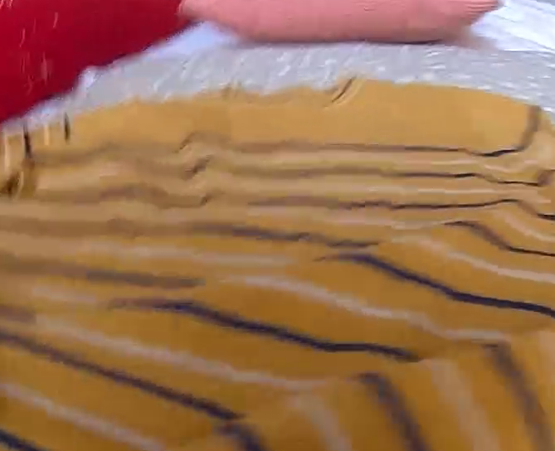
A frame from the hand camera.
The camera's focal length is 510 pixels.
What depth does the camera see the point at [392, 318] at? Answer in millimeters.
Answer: 187 mm
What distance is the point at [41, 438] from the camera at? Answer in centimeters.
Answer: 14.6 cm
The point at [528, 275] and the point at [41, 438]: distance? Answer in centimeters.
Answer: 20.6 cm
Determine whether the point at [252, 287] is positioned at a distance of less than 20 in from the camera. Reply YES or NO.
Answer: YES
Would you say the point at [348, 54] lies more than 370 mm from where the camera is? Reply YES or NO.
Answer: YES
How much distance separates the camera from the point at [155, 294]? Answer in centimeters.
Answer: 20.8 cm
